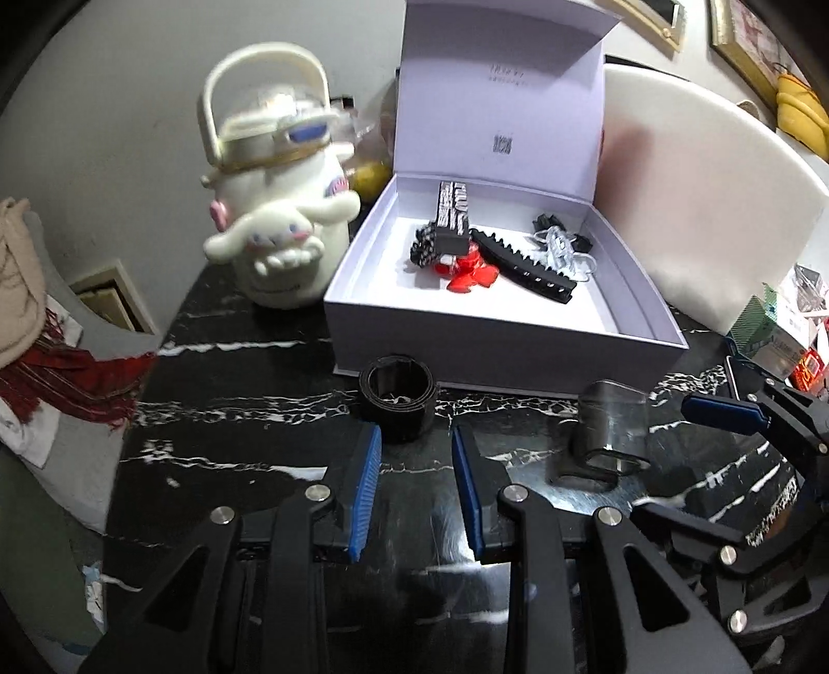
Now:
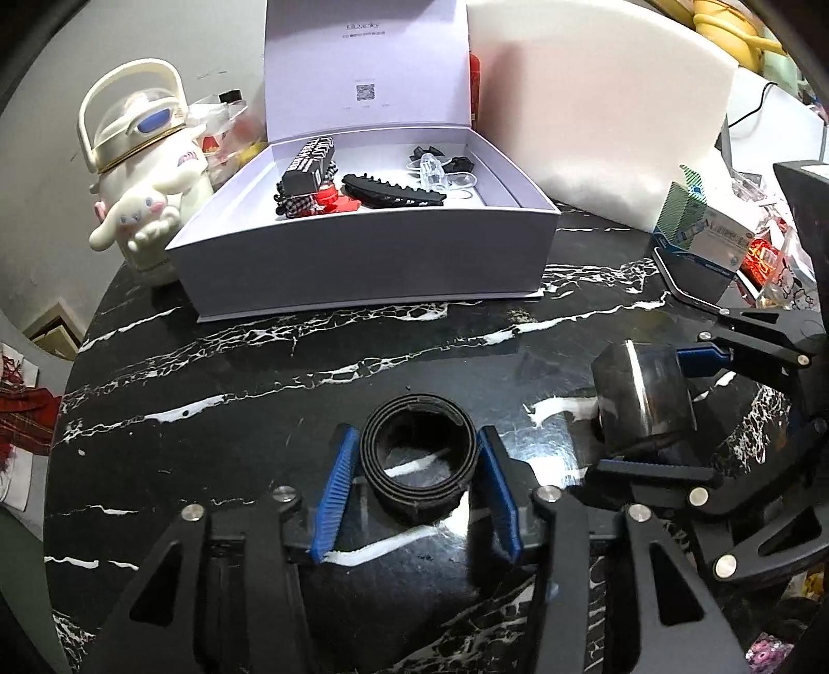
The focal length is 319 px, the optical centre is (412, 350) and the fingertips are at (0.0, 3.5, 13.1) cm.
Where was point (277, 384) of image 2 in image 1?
[436, 463]
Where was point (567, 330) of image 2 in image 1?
[660, 438]
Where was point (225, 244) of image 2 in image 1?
[392, 315]
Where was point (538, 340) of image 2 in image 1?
[642, 447]
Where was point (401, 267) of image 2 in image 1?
[549, 367]
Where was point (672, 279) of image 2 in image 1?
[735, 387]
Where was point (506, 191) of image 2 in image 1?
[632, 296]
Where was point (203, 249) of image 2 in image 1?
[367, 313]
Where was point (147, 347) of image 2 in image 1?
[263, 380]
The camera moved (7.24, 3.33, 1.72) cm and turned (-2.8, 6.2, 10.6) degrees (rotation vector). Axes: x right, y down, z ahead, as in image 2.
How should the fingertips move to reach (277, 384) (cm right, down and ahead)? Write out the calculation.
Match in image 1: (436, 463)
Lens distortion: too large to triangulate
Estimated depth ≈ 14.9 cm
Right of the camera ≈ -6.8 cm
Down from the camera ≈ 1.7 cm
From the fingertips = (right, down, depth) - fingertips = (-6.8, 1.7, 14.9) - (0.0, 3.5, 13.1) = (-6.8, -1.8, 1.8) cm
Between the fingers? no
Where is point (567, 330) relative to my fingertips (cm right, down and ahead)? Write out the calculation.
Match in image 1: (660, 438)
Lens distortion: too large to triangulate
Estimated depth ≈ 16.9 cm
Right of the camera ≈ 8.9 cm
Down from the camera ≈ -1.2 cm
From the fingertips = (right, down, depth) - fingertips = (8.9, -1.2, 16.9) - (0.0, 3.5, 13.1) = (8.9, -4.7, 3.8) cm
Between the fingers? no
